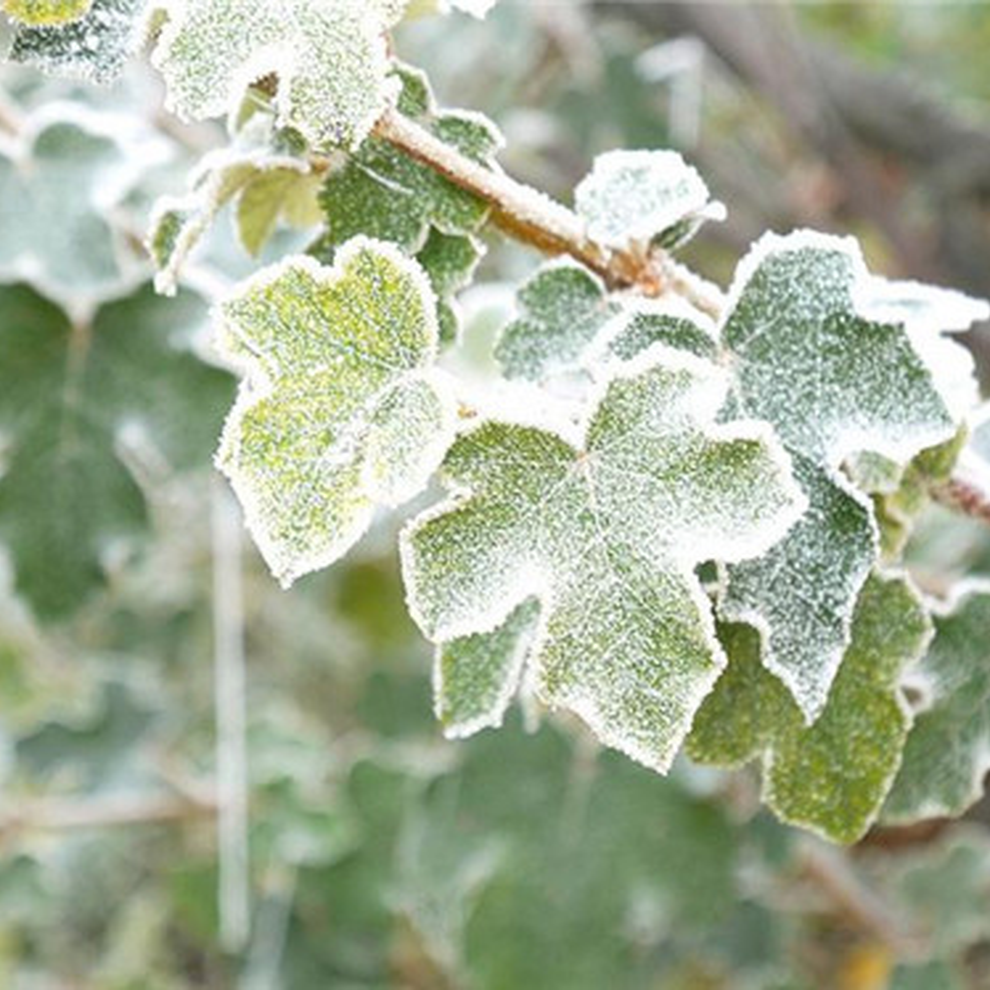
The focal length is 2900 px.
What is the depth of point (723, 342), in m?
0.327
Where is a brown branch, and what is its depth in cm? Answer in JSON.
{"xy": [541, 218], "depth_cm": 33.7}
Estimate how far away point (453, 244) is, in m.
0.343
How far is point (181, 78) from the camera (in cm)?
30.4
